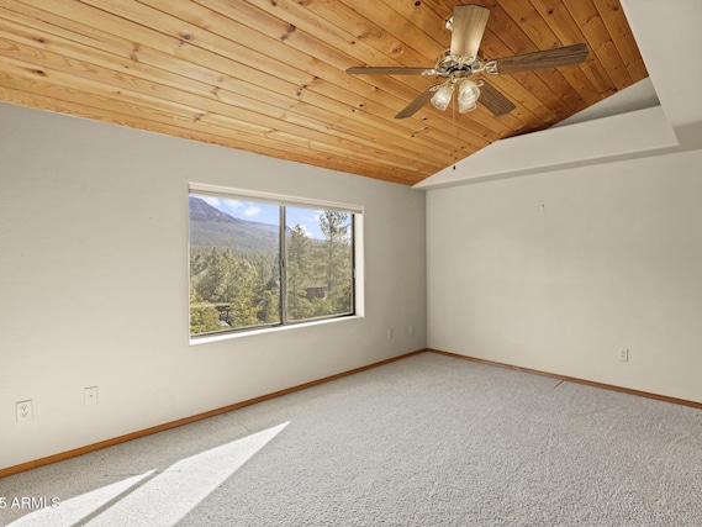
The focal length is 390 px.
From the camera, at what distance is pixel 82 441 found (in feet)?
8.59

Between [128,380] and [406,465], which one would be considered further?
[128,380]

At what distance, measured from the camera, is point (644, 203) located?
3451mm

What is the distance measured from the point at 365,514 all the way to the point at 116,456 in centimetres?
172

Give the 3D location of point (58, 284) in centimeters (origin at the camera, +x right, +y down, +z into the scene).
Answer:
(-185, 13, 253)

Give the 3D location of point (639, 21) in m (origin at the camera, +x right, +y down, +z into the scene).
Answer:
(1.27, -1.06, 1.65)

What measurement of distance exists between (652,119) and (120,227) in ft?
14.1

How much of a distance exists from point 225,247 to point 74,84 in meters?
1.55

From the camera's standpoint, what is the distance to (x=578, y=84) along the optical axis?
3.27 m

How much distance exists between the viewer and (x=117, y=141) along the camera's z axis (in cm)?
275

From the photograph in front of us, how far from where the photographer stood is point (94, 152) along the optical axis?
2.66 metres

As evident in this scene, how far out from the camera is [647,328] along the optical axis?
347 cm

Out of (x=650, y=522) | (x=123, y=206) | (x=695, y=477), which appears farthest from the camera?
(x=123, y=206)

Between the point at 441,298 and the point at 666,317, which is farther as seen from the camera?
the point at 441,298

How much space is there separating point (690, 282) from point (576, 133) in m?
1.65

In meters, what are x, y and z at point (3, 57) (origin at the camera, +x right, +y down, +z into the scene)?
(-1.74, -1.03, 2.00)

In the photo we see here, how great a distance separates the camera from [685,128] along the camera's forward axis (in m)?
2.72

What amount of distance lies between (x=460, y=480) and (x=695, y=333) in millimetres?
2648

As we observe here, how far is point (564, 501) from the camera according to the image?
6.48ft

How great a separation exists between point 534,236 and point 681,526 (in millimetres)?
2893

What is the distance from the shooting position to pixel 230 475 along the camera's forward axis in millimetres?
2313

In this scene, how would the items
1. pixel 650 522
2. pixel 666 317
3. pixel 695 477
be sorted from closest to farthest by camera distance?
pixel 650 522
pixel 695 477
pixel 666 317

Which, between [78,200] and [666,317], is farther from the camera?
[666,317]
